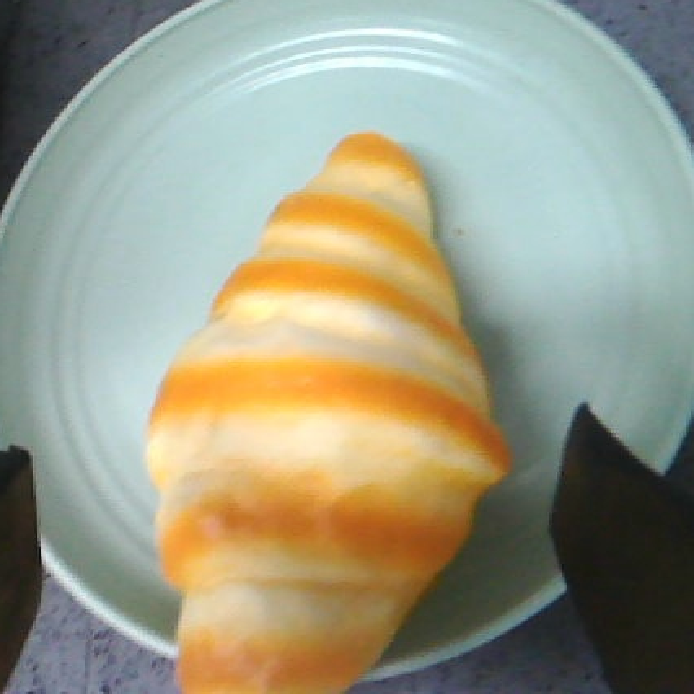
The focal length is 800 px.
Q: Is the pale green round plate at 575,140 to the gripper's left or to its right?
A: Right.
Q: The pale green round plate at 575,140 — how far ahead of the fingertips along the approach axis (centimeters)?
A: 12.6 cm.
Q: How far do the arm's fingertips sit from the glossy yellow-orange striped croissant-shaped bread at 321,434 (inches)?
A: 1.8 in.
